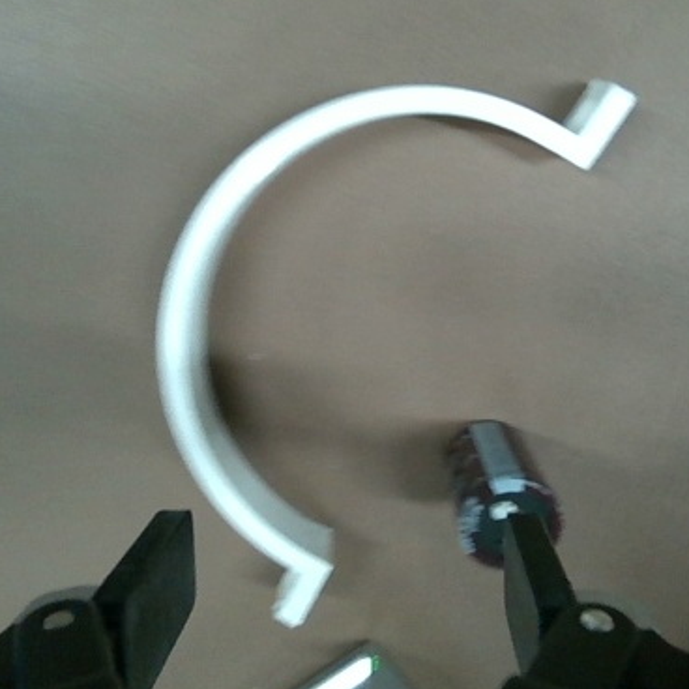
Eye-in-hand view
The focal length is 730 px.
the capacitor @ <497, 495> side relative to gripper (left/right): right
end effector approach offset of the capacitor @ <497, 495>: 1.4 in
